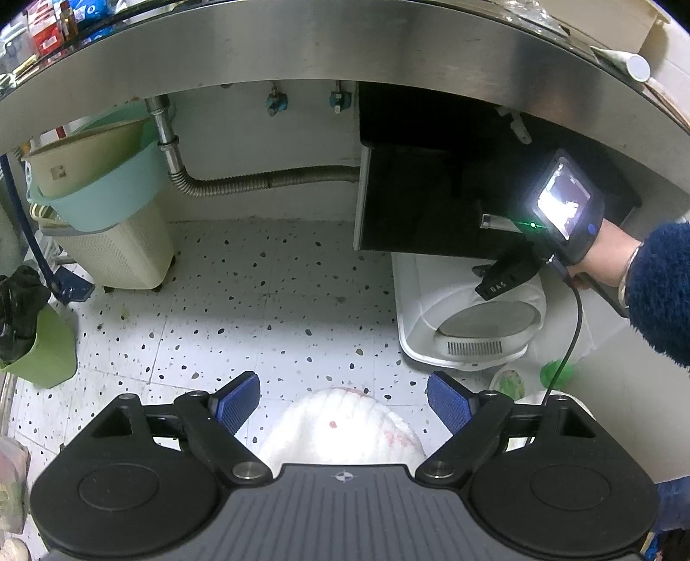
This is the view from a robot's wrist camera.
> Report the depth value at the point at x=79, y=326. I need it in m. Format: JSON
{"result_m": 0.80}
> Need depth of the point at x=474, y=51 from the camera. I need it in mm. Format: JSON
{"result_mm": 169}
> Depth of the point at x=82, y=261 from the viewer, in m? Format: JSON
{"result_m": 0.69}
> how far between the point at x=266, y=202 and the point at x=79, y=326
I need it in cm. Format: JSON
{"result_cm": 79}
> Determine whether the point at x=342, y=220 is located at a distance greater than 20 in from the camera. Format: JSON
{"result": true}
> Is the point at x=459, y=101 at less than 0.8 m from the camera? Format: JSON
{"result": true}
